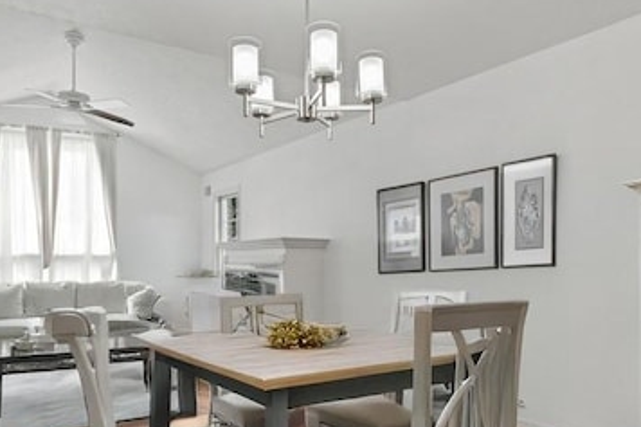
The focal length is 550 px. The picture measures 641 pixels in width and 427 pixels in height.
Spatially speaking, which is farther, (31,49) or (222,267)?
(222,267)

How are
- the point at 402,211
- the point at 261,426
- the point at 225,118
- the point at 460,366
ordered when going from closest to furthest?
the point at 460,366
the point at 261,426
the point at 402,211
the point at 225,118

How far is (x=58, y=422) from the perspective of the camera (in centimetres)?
359

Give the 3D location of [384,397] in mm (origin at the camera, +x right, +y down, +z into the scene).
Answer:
(336, 968, 2792)

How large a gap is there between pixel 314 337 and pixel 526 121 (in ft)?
7.13

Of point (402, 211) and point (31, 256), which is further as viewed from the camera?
point (31, 256)

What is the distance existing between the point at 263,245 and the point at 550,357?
9.87 ft

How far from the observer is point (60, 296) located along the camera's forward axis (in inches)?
259

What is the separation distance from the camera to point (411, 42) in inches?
135

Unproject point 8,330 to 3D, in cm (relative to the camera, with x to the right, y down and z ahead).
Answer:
(-317, 120, 551)

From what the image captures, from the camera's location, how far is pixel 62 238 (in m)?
7.15

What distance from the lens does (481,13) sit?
306 cm

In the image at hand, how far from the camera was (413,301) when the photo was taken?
3.13m

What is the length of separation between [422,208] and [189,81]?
8.76 feet

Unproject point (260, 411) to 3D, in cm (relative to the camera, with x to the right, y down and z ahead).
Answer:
(-25, 82, 219)

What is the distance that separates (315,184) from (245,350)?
3.57 meters

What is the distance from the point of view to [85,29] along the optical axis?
15.5 ft

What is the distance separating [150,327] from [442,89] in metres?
3.68

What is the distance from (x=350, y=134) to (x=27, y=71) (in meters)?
3.25

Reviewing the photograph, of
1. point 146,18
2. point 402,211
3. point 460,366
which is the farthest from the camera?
point 402,211

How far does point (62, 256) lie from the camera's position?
7112 mm

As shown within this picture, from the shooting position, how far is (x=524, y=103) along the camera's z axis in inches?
137

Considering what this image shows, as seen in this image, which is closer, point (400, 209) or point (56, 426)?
point (56, 426)
